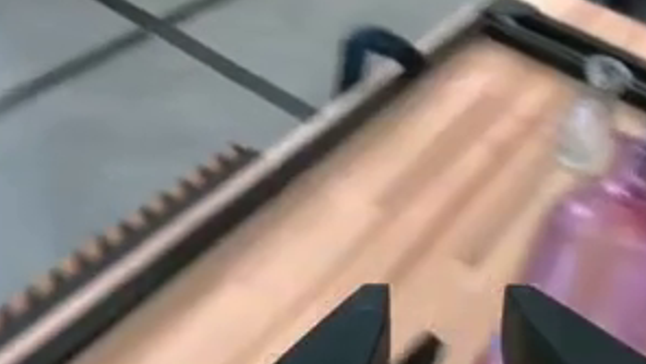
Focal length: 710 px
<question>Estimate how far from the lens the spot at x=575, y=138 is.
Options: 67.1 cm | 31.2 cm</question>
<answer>67.1 cm</answer>
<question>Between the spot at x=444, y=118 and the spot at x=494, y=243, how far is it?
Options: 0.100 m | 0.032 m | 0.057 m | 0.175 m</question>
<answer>0.175 m</answer>
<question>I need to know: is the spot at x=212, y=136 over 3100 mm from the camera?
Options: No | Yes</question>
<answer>No</answer>
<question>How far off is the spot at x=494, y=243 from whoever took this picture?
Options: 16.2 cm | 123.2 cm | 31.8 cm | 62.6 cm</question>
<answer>62.6 cm</answer>
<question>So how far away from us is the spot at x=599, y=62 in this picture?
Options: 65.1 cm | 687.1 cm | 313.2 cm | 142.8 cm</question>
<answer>65.1 cm</answer>
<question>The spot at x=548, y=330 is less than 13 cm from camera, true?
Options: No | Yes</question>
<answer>Yes</answer>
